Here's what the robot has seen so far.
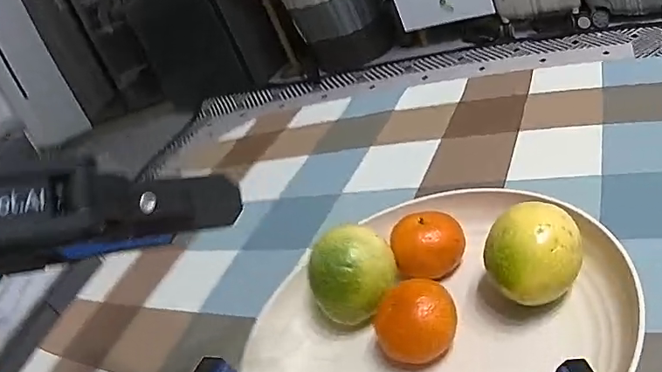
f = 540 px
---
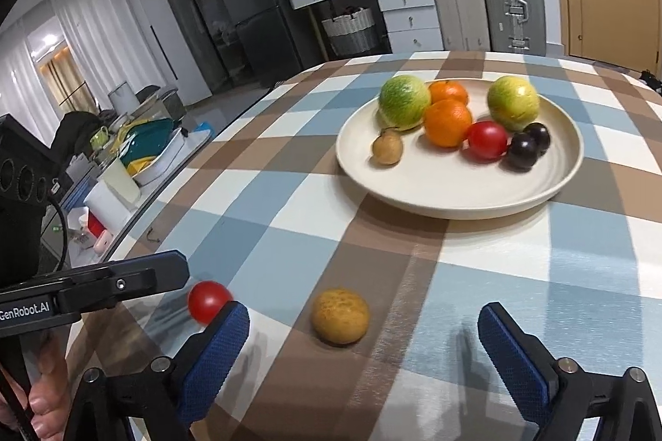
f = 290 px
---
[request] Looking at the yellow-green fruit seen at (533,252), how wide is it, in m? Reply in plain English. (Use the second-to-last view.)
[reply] Just about 0.049 m.
